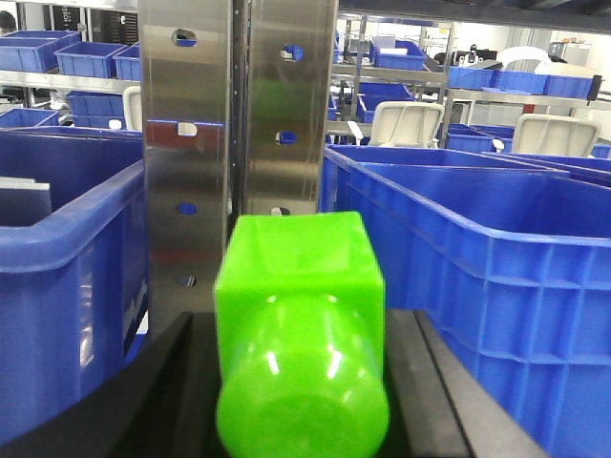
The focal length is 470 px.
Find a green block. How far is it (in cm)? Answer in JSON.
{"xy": [300, 283], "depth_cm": 8.7}
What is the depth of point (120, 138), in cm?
67.3
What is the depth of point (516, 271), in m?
0.286
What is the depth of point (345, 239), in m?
0.103
